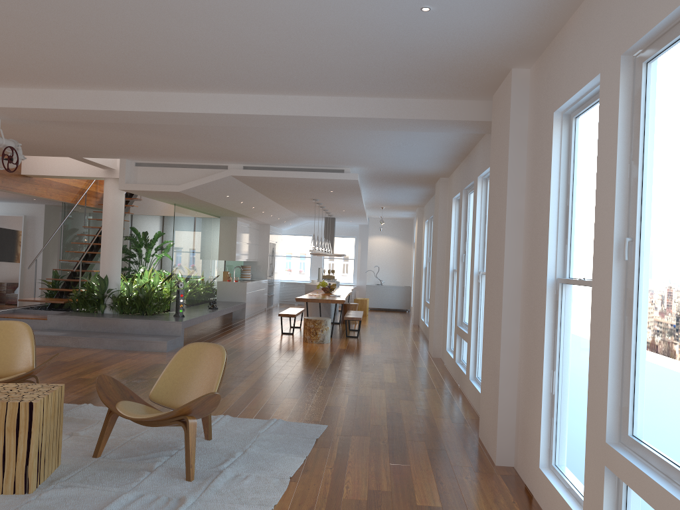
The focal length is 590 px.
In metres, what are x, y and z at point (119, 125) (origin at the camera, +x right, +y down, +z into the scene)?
(-2.33, -1.36, 6.20)

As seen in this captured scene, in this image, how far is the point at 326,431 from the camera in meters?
4.78

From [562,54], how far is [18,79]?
4.31 m

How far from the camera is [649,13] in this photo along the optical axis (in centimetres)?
229

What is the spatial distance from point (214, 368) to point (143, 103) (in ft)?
8.21

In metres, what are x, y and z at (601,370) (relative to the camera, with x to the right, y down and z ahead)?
(1.16, 0.51, 2.62)

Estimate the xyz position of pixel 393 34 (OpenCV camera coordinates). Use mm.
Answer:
(331, -1361, 3642)

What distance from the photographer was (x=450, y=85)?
4.63 m

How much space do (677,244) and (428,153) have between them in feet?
16.2

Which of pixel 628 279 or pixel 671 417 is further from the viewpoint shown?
pixel 628 279

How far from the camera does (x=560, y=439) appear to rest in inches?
133

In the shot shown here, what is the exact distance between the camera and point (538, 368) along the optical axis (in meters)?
3.61

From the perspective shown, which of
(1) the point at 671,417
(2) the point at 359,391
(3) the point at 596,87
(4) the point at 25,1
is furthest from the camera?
(2) the point at 359,391

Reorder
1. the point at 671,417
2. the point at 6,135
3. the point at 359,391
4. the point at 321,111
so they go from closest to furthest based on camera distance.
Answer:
the point at 671,417 → the point at 321,111 → the point at 359,391 → the point at 6,135

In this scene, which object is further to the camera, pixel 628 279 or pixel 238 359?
pixel 238 359

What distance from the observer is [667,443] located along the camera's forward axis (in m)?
2.17

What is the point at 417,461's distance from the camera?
13.6 ft

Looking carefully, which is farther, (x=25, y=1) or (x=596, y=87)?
(x=25, y=1)

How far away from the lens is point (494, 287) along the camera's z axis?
14.6 feet

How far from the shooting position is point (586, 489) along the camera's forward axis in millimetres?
2745

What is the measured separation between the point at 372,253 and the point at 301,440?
13.2 meters

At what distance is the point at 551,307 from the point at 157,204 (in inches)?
468

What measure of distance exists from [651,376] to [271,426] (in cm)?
318
